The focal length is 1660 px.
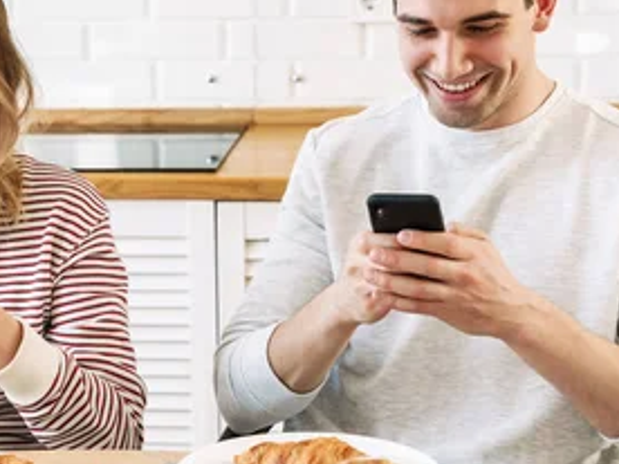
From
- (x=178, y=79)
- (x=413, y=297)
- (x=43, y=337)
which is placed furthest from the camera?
(x=178, y=79)

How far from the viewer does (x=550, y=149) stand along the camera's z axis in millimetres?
2098

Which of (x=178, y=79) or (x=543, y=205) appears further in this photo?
(x=178, y=79)

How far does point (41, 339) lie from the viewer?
6.39ft

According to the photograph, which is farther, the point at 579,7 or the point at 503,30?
the point at 579,7

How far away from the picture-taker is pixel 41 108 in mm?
3583

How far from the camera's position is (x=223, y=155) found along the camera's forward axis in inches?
123

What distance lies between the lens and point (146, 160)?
312cm

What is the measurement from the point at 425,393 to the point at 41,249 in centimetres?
52

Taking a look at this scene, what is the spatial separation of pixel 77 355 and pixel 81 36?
5.25 ft

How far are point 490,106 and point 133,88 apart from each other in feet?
5.41

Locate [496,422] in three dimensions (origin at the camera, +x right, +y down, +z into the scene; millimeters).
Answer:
(229, 234, 2054)

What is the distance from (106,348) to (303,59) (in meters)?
1.54

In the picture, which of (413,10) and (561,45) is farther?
(561,45)

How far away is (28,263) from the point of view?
2120 millimetres

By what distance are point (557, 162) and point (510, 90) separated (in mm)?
109

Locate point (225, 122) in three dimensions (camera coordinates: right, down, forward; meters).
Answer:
(-0.18, -0.24, 3.55)

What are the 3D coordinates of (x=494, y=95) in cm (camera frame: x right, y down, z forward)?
(22, -17, 203)

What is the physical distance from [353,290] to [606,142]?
438 mm

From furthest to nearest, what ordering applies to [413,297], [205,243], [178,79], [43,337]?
[178,79] → [205,243] → [43,337] → [413,297]

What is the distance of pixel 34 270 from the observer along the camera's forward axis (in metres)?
2.11

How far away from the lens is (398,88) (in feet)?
11.5

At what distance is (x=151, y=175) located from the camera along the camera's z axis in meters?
2.98
